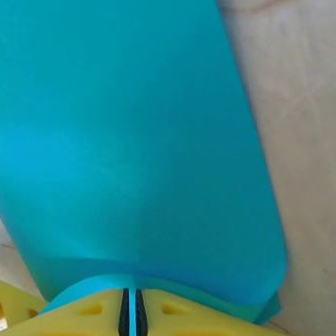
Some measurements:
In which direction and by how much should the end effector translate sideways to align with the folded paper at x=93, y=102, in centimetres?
Maybe 0.8 centimeters to the left.
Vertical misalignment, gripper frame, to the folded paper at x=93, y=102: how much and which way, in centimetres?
Just 4.9 centimeters up.
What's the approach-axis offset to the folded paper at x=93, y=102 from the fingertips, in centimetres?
0.8 centimeters in the pointing direction.
